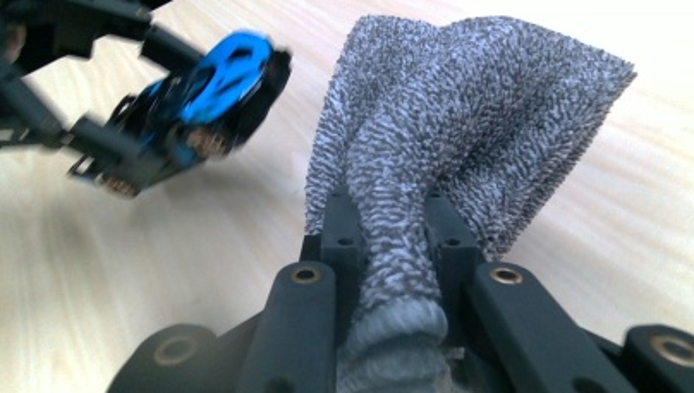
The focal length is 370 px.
How far from the bunched grey cloth at (466, 108) is the spot at (569, 284)? Give it in cm. No need to be exact. Say it as you would aloud. Twelve centimetres.
How far does the spot at (547, 256) lie from the point of view of this shot? Give it in cm. No need to be exact. Say it as you would aloud. Eighteen centimetres.
Tell me how far it is between the spot at (512, 157) and the spot at (682, 7). Give it in cm. No need to be exact. Say it as you would aloud. Twenty-eight centimetres.
